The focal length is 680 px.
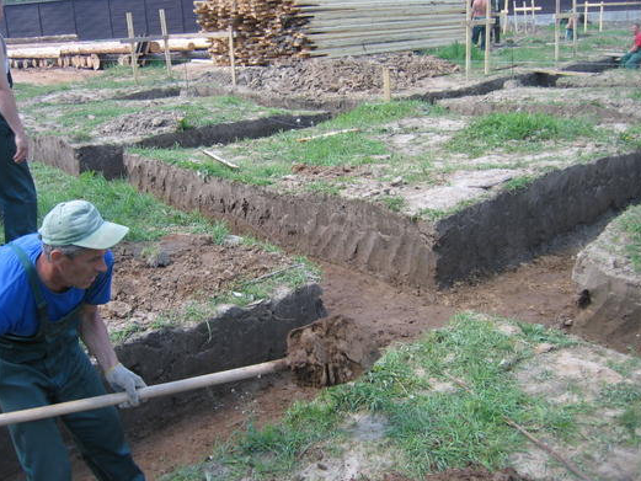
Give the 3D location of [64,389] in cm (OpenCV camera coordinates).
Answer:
(-113, 66, 300)

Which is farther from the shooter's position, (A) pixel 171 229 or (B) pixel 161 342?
(A) pixel 171 229

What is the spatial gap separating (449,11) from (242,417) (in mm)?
14993

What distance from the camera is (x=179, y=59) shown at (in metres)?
19.4

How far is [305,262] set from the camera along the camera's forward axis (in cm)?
532

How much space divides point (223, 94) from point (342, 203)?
25.5 ft

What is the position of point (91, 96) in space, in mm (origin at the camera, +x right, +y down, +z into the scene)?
(-4494, -2827, 13228)

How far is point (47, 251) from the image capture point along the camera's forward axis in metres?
2.64

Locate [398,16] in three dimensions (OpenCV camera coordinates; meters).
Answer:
(1.79, -5.17, 15.67)

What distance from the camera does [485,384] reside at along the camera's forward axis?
3.45m

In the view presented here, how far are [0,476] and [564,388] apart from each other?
2.93 metres

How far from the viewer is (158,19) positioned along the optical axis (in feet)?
86.1

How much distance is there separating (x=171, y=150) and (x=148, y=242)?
3.07 metres

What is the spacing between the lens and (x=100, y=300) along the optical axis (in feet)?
9.73

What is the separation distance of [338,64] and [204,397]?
33.6 ft

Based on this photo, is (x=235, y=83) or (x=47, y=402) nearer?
(x=47, y=402)

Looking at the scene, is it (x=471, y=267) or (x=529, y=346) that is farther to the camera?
(x=471, y=267)

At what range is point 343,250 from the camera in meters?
6.19

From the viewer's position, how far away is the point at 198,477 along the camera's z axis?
2.99m

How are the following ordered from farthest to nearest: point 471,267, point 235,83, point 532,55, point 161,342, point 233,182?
point 532,55, point 235,83, point 233,182, point 471,267, point 161,342

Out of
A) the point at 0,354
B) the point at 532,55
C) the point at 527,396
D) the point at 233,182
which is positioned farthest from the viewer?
the point at 532,55

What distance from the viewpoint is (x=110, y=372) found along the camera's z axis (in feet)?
10.1

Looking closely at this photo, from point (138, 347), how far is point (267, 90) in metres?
9.76
